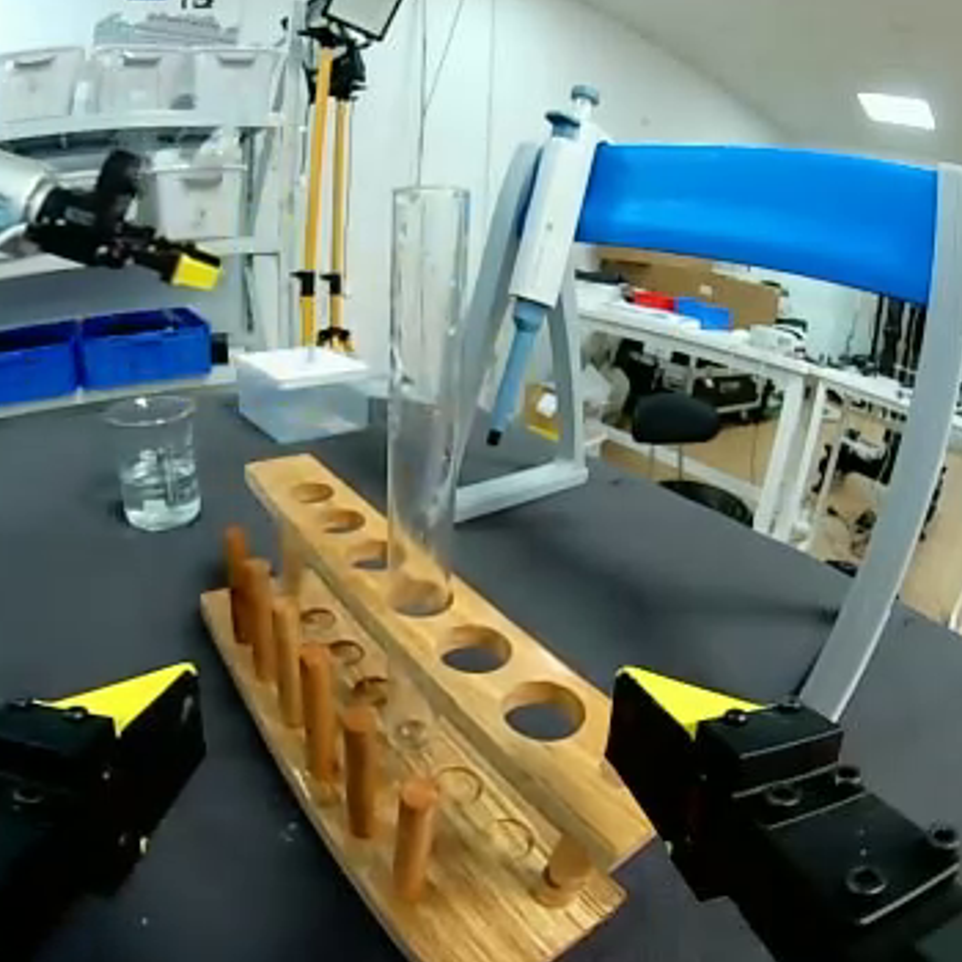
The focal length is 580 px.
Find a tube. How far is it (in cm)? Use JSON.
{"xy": [432, 215], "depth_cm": 13.2}
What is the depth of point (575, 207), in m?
0.304
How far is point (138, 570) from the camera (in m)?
0.338
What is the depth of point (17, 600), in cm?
29.1
